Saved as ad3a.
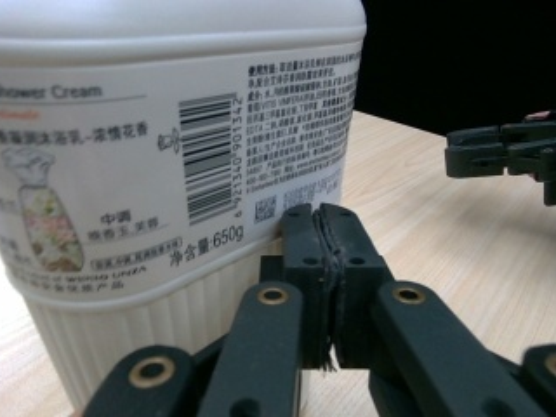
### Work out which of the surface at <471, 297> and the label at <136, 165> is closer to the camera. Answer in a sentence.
From the camera's viewpoint, the closer of the surface at <471, 297> and the label at <136, 165> is the label at <136, 165>.

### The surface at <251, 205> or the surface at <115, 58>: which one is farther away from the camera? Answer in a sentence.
Of the surface at <251, 205> and the surface at <115, 58>, the one farther from the camera is the surface at <251, 205>.

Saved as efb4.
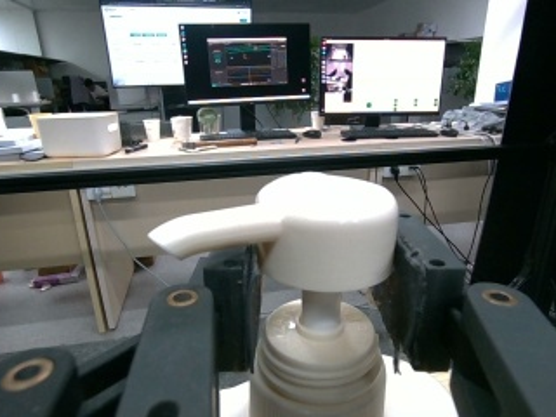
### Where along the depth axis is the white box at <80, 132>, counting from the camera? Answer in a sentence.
The distance between the lens and the white box at <80, 132> is 137.6 cm.

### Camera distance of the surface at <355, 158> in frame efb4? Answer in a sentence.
The estimated depth of the surface at <355, 158> in frame efb4 from the camera is 106.5 cm.

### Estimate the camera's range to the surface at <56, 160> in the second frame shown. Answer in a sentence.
Seen from the camera, the surface at <56, 160> in the second frame shown lies at a depth of 136.9 cm.

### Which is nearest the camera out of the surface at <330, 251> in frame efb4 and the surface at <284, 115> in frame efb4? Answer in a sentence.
Of the surface at <330, 251> in frame efb4 and the surface at <284, 115> in frame efb4, the camera is closer to the surface at <330, 251> in frame efb4.

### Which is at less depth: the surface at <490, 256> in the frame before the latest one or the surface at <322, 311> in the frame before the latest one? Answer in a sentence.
Of the surface at <490, 256> in the frame before the latest one and the surface at <322, 311> in the frame before the latest one, the lower depth value goes to the surface at <322, 311> in the frame before the latest one.

